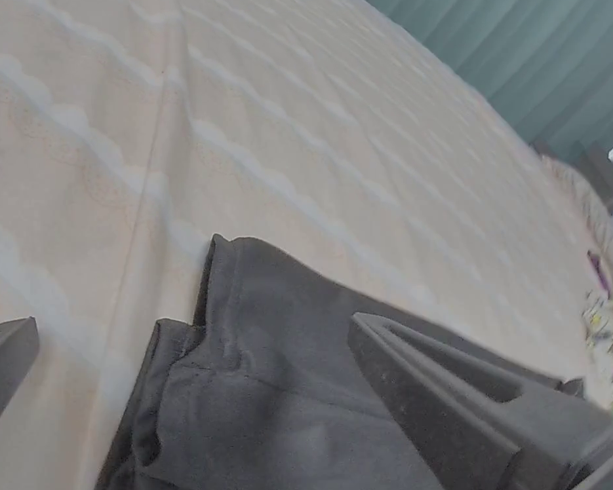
Depth-wise, the point at (269, 422) or the point at (86, 20): which comes first? Tell me briefly.
That would be the point at (269, 422).

Say how far the point at (269, 422) is from the point at (215, 449). Give it in inches. Tell me briefly.
The distance is about 1.1 inches.

how far away is the point at (3, 73) from the camera in this shot
Give it in inches. Tell me briefly.
I'd estimate 4.7 inches.

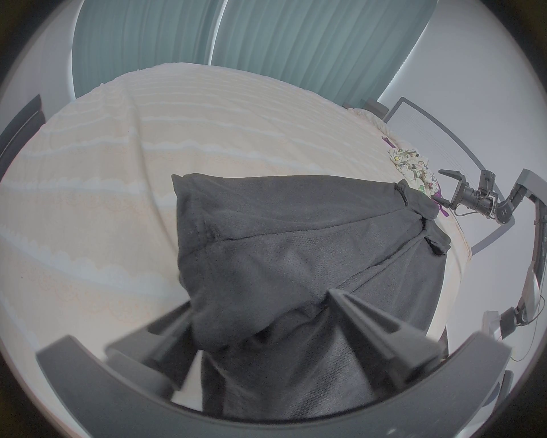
Depth-wise, the point at (328, 187) or the point at (195, 146): which comes first? Tell me briefly.
That would be the point at (195, 146).

Say how far the point at (283, 148) is from the point at (195, 146). Give it in inches. Tell me briefly.
The distance is about 4.9 inches.

how far away is the point at (234, 192) from the camera in this shot
Give it in inches. Tell me briefly.
I'd estimate 5.3 inches.

